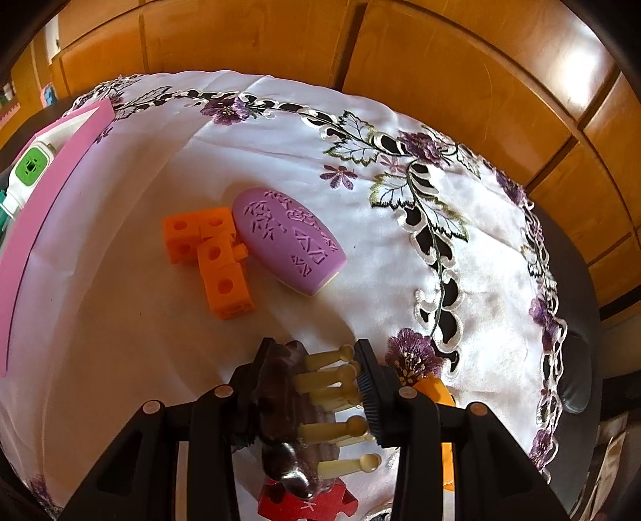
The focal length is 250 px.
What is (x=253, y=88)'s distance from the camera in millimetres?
221

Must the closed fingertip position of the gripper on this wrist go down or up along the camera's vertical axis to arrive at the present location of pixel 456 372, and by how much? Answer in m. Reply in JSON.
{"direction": "down", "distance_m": 0.023}

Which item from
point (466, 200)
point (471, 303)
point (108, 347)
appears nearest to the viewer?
point (108, 347)

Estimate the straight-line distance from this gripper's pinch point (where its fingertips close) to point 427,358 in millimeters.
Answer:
68

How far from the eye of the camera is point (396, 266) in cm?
15.6

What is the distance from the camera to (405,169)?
200 mm

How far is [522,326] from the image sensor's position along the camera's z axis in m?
0.158

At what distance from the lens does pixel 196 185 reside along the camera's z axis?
152 mm

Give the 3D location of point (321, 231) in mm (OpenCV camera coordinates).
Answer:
(4, -27, 131)

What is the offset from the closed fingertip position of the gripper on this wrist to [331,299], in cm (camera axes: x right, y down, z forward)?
(0.8, -2.5, 0.9)

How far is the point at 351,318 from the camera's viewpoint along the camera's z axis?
0.135 meters

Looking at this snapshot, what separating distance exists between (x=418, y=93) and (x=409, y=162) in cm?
17.8

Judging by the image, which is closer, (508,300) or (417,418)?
(417,418)

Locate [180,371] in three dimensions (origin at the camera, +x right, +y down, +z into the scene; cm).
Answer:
(-6.8, 4.6, 10.6)

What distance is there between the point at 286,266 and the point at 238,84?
0.883 feet

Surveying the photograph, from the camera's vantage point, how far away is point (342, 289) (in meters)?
0.142

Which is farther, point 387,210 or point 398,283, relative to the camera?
point 387,210

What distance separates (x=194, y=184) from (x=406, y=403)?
0.180m

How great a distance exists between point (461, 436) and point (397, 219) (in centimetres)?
15.1

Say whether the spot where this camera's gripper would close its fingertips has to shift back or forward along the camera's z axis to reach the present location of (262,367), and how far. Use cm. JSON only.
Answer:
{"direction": "back", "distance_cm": 3.7}

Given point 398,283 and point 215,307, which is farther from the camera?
point 398,283

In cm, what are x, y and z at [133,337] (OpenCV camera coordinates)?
(-10.0, 3.1, 10.6)

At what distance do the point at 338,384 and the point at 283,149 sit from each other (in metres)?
0.177

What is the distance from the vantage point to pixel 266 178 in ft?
0.544

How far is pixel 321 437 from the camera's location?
0.225ft

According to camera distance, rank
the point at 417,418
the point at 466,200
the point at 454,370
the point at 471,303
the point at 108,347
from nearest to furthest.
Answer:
the point at 417,418 < the point at 108,347 < the point at 454,370 < the point at 471,303 < the point at 466,200

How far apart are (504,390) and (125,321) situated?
26.0 centimetres
